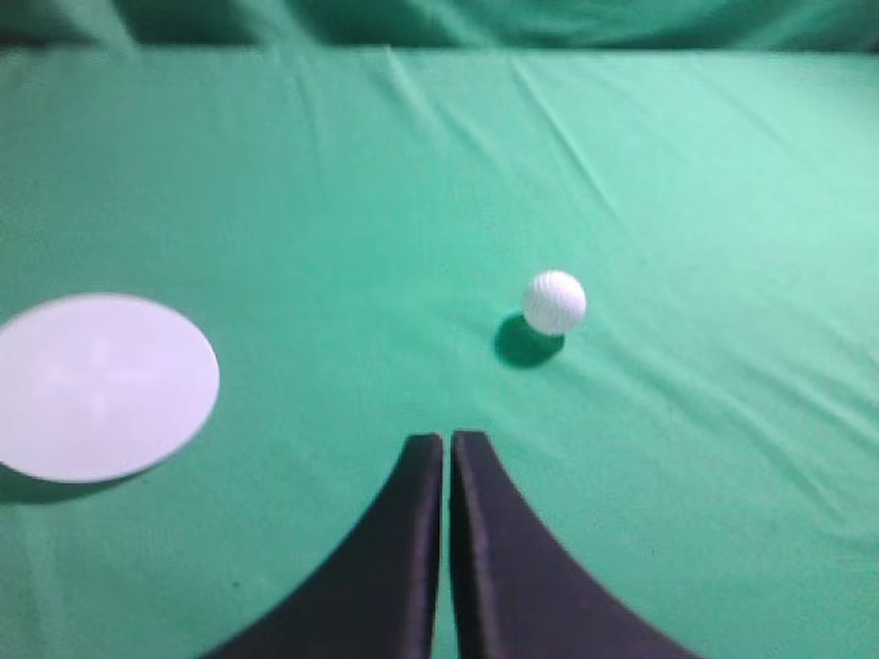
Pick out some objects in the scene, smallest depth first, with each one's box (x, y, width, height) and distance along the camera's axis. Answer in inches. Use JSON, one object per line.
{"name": "white plate", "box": [0, 294, 220, 189], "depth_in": 13.9}
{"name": "white ball", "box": [523, 270, 65, 66], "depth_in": 16.0}

